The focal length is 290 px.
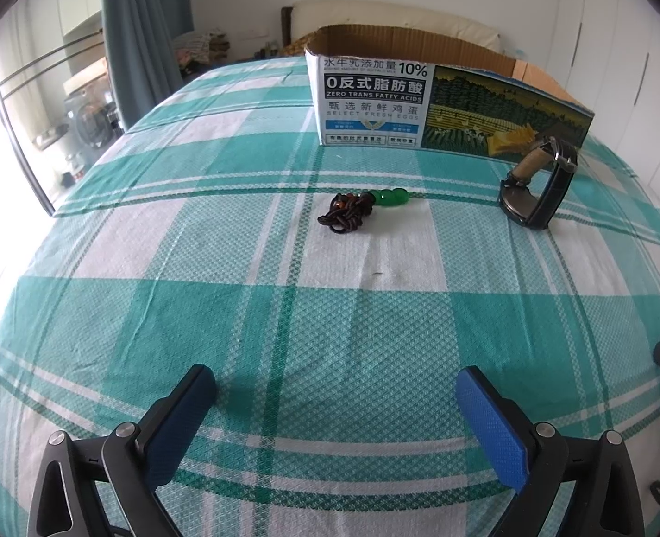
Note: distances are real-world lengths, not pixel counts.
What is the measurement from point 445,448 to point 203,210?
192mm

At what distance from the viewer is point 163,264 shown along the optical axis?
149 millimetres

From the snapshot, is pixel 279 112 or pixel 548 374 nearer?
pixel 548 374

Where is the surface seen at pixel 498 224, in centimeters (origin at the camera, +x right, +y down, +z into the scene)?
(11.2, -3.1, 16.7)

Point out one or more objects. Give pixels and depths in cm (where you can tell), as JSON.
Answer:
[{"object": "open cardboard box", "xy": [430, 105], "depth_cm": 19.1}, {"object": "checked bedspread", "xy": [290, 333], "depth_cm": 12.2}, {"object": "dark wristwatch", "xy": [539, 184]}]

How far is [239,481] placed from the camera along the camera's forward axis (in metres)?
0.08

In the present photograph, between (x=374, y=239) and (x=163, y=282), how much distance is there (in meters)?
0.12

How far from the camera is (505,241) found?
0.516 feet

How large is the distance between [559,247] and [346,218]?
154 millimetres

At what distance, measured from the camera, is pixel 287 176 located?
198 millimetres

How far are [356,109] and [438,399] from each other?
20.5 cm

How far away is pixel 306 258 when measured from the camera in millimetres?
149

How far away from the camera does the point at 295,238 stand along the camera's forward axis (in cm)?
15.8

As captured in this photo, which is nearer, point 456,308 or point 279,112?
point 456,308

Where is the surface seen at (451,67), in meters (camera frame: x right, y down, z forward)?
(0.089, -0.152, 0.161)

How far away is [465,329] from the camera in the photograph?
4.77 inches

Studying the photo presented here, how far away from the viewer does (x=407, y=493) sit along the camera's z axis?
7.9 centimetres

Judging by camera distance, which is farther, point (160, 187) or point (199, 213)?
point (160, 187)
